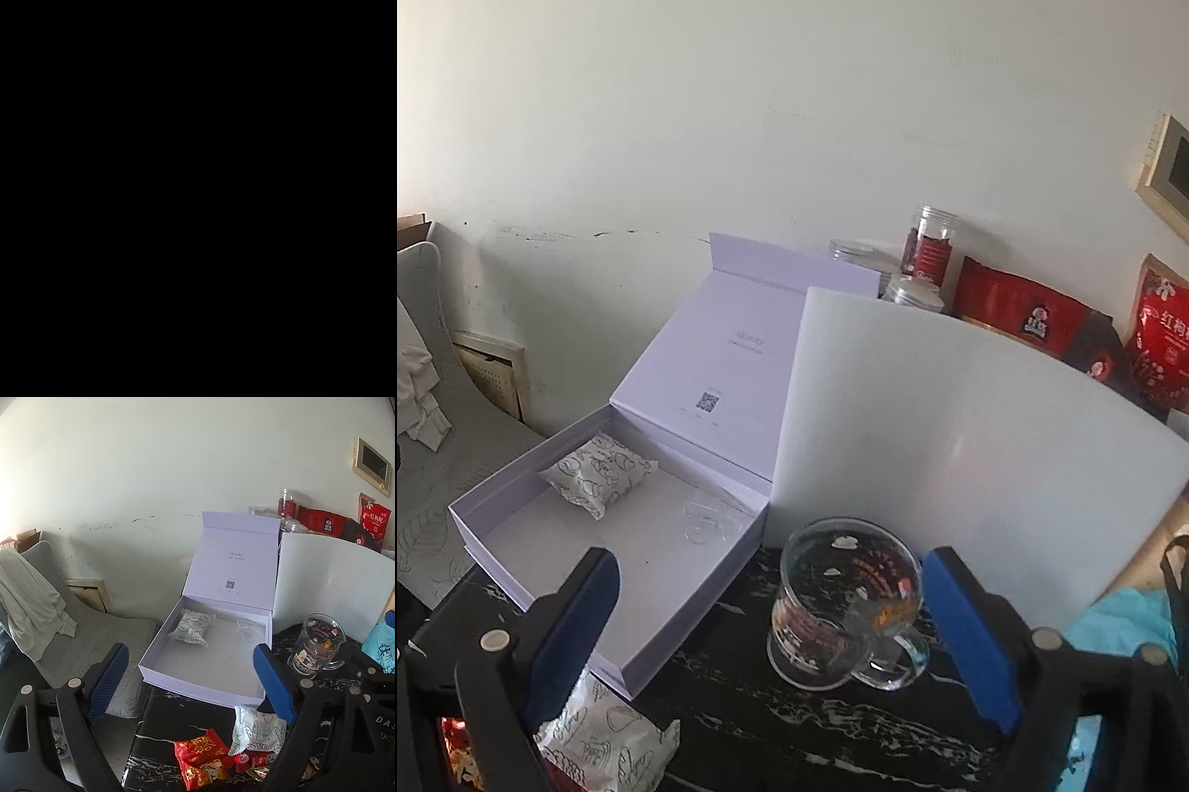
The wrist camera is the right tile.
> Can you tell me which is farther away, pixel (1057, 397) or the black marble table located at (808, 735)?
Pixel (1057, 397), it's more distant.
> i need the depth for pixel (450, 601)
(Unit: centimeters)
Approximately 25.3 centimeters.
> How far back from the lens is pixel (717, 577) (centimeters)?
31.3 centimeters from the camera.
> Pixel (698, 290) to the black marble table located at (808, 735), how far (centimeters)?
I'd say 49.7 centimeters.
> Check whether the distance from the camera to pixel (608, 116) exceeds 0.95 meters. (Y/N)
N.
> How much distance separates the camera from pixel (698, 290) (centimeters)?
Close to 52.6 centimeters.
